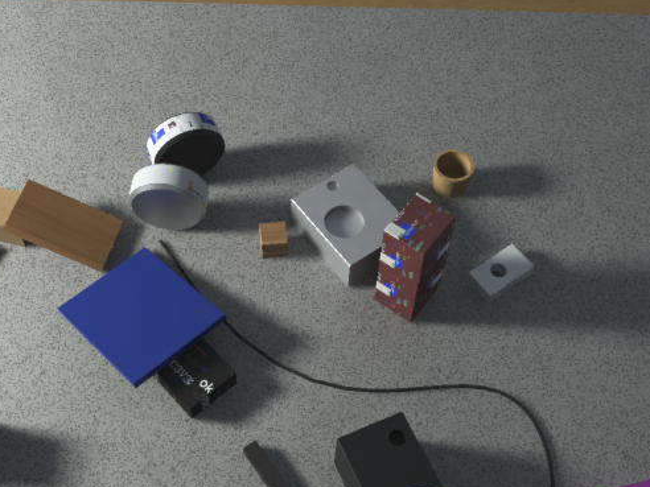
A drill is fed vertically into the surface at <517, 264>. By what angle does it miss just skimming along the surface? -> roughly 90°
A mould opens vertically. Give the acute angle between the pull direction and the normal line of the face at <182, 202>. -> roughly 89°
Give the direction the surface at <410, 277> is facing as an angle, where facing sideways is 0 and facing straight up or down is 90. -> roughly 0°
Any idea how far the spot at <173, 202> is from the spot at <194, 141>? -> roughly 3 inches
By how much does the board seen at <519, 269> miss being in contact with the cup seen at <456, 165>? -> roughly 3 inches
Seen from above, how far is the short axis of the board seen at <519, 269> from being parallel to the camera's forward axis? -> roughly 37°
